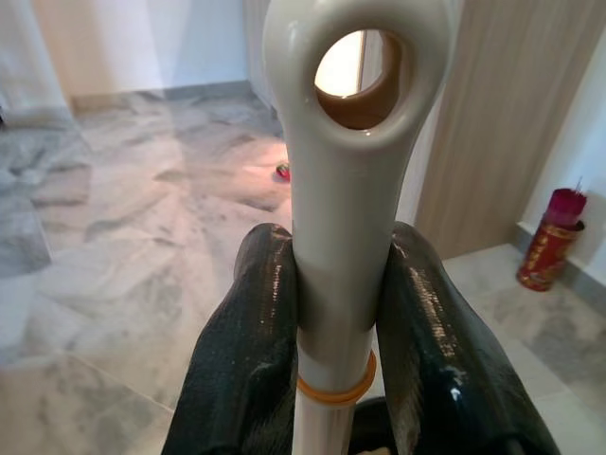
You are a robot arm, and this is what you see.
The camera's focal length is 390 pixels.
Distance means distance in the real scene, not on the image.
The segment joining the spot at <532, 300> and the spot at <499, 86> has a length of 60 centimeters.
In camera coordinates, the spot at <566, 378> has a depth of 90 centimeters.
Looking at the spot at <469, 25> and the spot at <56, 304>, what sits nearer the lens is the spot at <469, 25>.
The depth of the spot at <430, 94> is 6 centimeters.
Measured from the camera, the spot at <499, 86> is 90 centimeters away.
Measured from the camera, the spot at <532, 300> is 109 centimeters away.
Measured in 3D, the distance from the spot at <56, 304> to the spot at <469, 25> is 121 centimeters.
